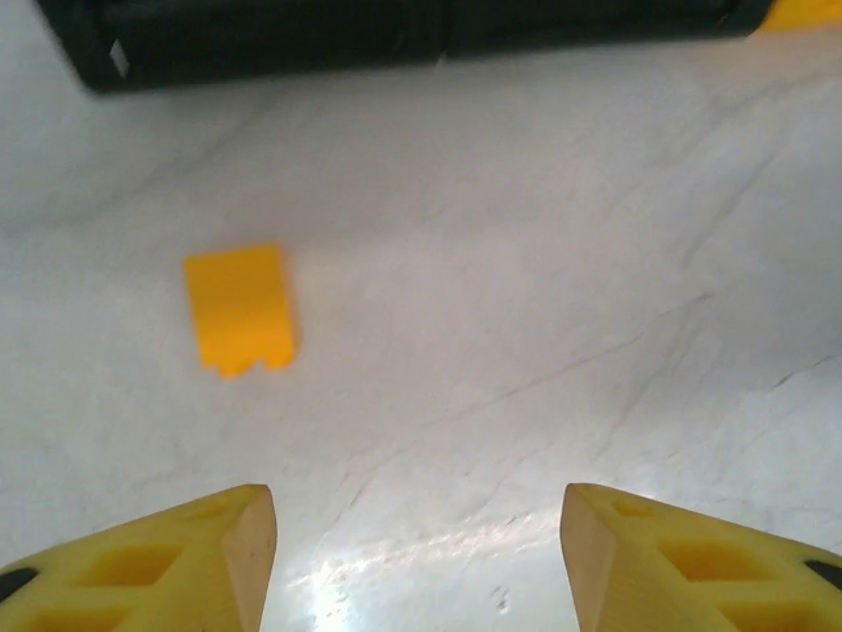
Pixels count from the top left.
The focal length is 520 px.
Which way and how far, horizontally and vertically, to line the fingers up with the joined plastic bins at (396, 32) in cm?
0.6 centimeters to the left, then 8.3 centimeters up.
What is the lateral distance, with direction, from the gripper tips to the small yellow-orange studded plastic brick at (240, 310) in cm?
5.9 centimeters to the left.
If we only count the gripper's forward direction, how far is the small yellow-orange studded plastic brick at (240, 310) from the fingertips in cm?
8.9 centimeters.
